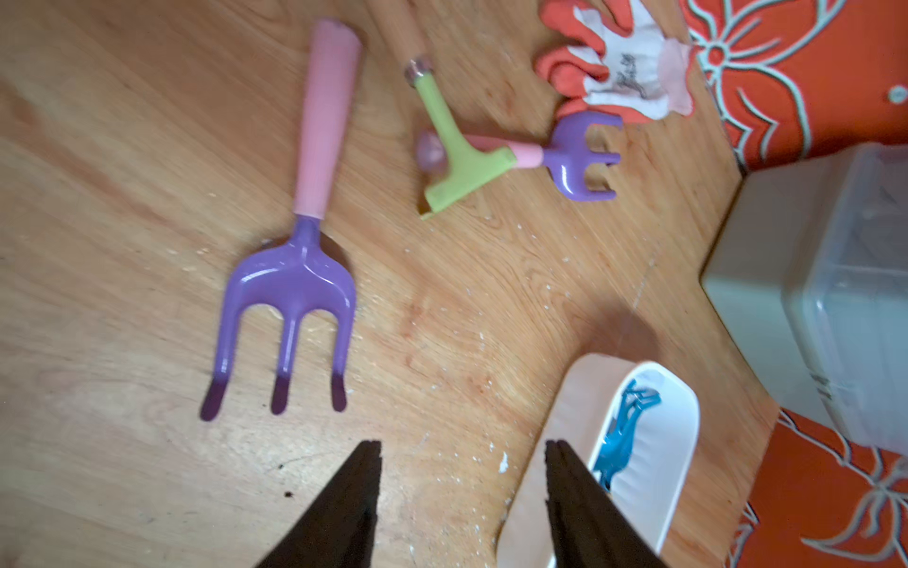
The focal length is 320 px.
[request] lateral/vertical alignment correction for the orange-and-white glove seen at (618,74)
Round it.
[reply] 15 cm right, 11 cm up.
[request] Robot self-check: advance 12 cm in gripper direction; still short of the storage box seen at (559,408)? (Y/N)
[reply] Y.
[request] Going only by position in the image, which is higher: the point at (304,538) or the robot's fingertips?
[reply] The robot's fingertips.
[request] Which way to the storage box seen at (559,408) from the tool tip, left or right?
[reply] Right.
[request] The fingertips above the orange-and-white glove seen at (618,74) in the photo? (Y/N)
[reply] N.
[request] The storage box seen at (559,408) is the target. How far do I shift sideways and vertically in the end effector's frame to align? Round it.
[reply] 10 cm right, 16 cm down.
